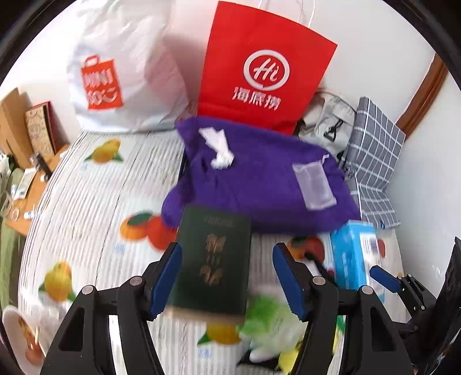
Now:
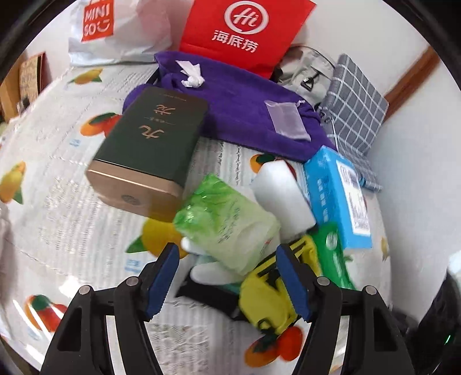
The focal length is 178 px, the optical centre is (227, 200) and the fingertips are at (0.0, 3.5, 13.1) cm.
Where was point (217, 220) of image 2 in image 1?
[268, 326]
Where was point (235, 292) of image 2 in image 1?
[276, 358]
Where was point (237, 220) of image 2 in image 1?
[282, 324]
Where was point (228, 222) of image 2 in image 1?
[275, 326]
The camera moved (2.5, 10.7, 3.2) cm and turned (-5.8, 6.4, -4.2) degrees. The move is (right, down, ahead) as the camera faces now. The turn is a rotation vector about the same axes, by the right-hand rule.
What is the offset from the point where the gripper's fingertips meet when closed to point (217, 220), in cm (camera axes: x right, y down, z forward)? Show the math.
In image 1: (268, 326)
Lens distortion: too large to triangulate
Depth by eye ≈ 13.9 cm
Right of the camera = (x - centre x) · depth / focal length = (217 - 227) · 13.9 / 178 = -0.8 cm
Down from the camera = (y - centre y) · depth / focal length = (220 - 200) · 13.9 / 178 = 1.6 cm
From the fingertips = (right, down, depth) - fingertips = (-0.8, 1.6, 13.9) - (0.0, 3.5, 13.1) = (-0.8, -1.9, 0.8) cm
Between the fingers? maybe
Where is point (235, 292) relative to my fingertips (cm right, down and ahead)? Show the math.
In image 1: (276, 358)
Lens distortion: too large to triangulate
Depth by eye ≈ 15.0 cm
Right of the camera ≈ 0.7 cm
Down from the camera ≈ 8.6 cm
From the fingertips = (right, down, depth) - fingertips = (0.7, 8.6, 15.0) - (0.0, 3.5, 13.1) = (0.7, 5.1, 1.9) cm
Between the fingers? no
